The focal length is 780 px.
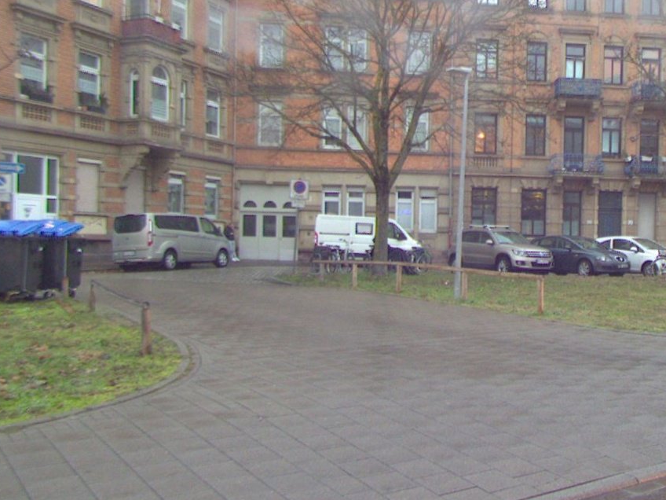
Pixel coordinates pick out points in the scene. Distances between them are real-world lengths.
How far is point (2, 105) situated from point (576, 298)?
20.1 metres

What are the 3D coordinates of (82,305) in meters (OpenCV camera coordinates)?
(-4.35, 0.94, 14.73)

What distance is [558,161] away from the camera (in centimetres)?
3720

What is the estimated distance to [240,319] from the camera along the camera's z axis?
496 inches

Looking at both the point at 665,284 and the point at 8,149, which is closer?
the point at 665,284

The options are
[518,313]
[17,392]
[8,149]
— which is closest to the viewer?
[17,392]

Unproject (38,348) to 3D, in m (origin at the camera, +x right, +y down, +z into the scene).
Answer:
(-3.31, 1.09, 9.59)

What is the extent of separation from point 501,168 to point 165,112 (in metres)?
15.7

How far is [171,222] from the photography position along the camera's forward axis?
28.7 m

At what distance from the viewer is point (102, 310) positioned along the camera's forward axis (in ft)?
46.4

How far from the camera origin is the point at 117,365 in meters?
8.33

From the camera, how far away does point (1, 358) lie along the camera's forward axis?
8190 millimetres

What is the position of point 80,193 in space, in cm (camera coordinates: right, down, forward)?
(-912, -202, 3053)

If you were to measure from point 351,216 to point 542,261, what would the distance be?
11.5 m

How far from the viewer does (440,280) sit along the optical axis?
21.8 metres

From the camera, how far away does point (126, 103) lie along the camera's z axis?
31.8 meters

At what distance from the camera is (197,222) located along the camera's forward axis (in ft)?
97.9

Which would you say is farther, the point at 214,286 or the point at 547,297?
the point at 214,286

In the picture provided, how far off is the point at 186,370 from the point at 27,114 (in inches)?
885

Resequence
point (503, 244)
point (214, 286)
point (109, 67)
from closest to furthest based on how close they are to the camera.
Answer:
point (214, 286) → point (503, 244) → point (109, 67)

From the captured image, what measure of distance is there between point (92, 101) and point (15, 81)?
3521mm

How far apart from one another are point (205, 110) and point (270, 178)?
4.24m
